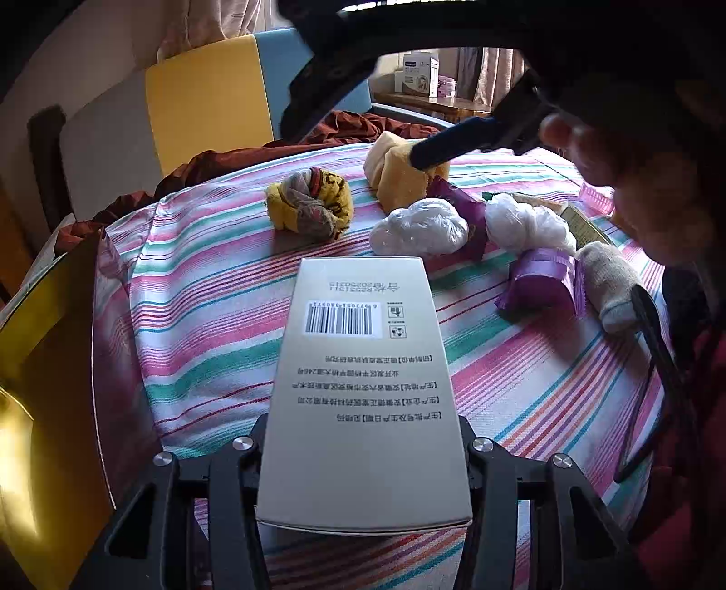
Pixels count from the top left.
the spot at pixel 215,434 z distance from camera:
0.111 m
the spot at pixel 465,206 camera range:
0.185 m
farther of the spot at pixel 501,289 and the spot at pixel 340,355:
The spot at pixel 501,289
point-to-point distance the spot at pixel 215,434–the spot at pixel 360,473:
0.087 m
